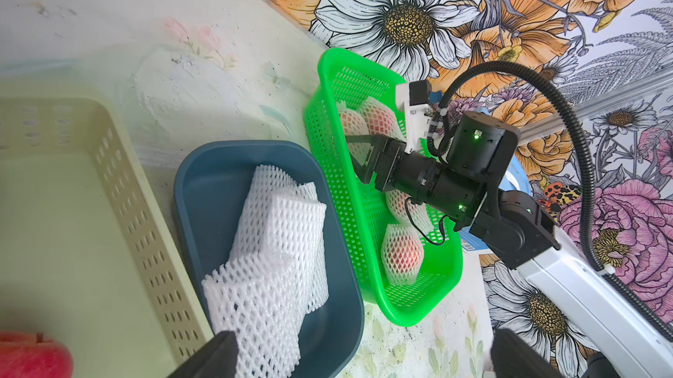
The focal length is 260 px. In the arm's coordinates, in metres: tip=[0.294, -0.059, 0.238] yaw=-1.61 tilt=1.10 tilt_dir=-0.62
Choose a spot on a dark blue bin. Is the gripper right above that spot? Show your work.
Dark blue bin: pixel (215, 174)
Where the gripper would land: (212, 326)
Offset right in the picture ≈ 0.000 m
Offset up in the picture ≈ 0.142 m
Picture right, in the arm's axes = (cos(yaw), sin(yaw)) = (cos(-1.61), sin(-1.61)) = (-0.039, -0.999)
Picture up, in the arm's axes = (-sin(yaw), cos(yaw)) = (0.999, -0.039)
Move = offset right · picture right + offset up · picture up = 0.000 · (-0.039, -0.999) + 0.142 · (0.999, -0.039) = (0.142, -0.006) m
New position = tip + move = (0.294, -0.059) + (0.142, -0.006) = (0.436, -0.065) m
Length of the move = √(0.142² + (-0.006)²) = 0.142 m
Lined up (within 0.02 m)? 0.142 ≥ 0.02, so no
